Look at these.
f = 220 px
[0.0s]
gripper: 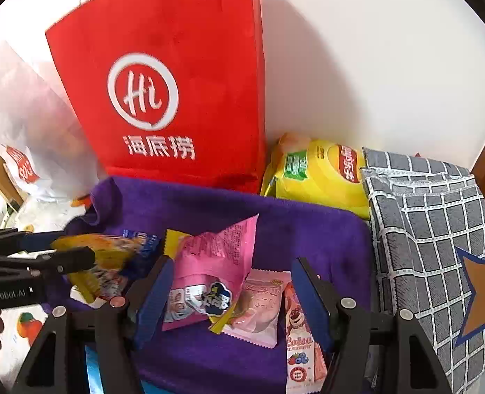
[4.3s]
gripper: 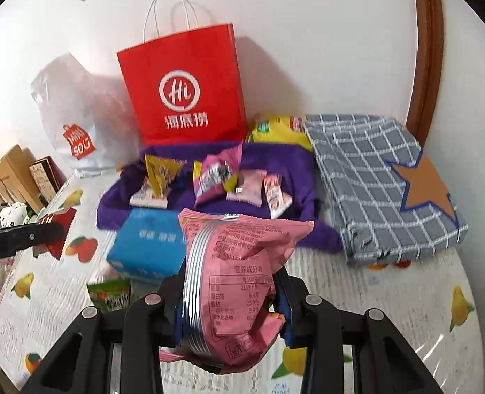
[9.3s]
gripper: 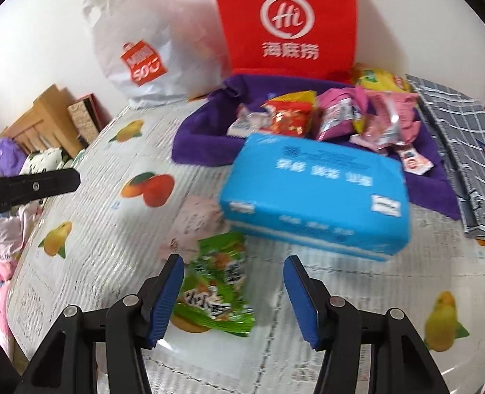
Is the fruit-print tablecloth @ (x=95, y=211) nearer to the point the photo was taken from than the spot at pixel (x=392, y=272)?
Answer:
Nope.
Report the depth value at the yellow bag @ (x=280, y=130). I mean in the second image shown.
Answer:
17.0 inches, roughly.
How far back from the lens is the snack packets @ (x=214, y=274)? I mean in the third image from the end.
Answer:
Depth: 5.9 inches.
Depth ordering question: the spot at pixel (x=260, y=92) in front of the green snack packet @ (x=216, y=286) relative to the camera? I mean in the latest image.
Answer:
Nope.
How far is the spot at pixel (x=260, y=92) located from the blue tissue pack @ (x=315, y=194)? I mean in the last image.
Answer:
~11.1 inches
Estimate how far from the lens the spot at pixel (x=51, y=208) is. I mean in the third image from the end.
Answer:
About 10.9 inches.
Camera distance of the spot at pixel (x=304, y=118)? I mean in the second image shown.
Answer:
18.2 inches from the camera.
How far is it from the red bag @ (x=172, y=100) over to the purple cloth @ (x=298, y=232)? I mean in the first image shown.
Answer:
Straight line: 7.3 inches.
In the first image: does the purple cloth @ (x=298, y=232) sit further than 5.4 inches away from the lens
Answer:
Yep.
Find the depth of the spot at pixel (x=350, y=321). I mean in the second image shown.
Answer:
It's about 2.6 inches away.
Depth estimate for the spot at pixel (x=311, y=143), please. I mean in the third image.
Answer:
It's 7.1 inches away.
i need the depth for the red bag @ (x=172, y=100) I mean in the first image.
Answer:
About 6.8 inches from the camera.
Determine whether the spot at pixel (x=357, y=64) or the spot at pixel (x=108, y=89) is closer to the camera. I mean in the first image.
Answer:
The spot at pixel (x=108, y=89) is closer.
